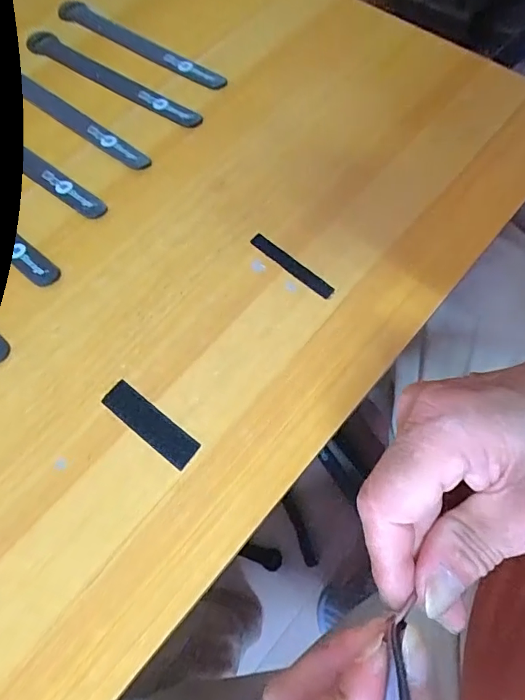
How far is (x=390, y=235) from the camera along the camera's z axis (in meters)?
0.340

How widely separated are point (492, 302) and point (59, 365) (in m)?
0.326

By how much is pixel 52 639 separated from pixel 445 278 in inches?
12.90

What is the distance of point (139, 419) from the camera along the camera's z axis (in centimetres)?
29.3

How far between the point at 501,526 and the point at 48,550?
242mm

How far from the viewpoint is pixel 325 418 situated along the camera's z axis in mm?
290

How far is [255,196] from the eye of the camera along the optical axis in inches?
13.89

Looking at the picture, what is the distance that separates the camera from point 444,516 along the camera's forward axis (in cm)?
18.4

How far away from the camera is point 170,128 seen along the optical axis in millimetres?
380

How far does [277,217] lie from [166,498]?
0.208m

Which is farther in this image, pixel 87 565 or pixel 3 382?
pixel 3 382

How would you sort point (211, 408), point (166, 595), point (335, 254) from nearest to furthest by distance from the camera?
point (166, 595), point (211, 408), point (335, 254)

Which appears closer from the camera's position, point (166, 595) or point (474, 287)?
point (166, 595)

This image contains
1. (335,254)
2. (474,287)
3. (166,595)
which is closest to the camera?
(166,595)

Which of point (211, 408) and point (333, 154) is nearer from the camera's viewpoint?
point (211, 408)

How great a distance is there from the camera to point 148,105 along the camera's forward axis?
0.392 m

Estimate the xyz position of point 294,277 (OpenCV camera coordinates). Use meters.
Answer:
(0.022, -0.050, 0.326)

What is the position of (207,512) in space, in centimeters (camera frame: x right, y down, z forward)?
(-3.2, 9.5, 27.4)

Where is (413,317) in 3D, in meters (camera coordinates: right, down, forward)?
(0.101, -0.022, 0.316)

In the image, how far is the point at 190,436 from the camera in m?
0.288

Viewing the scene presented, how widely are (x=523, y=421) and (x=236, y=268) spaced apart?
0.730 feet

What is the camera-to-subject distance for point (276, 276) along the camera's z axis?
329 millimetres

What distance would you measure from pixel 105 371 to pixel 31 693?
0.177 meters
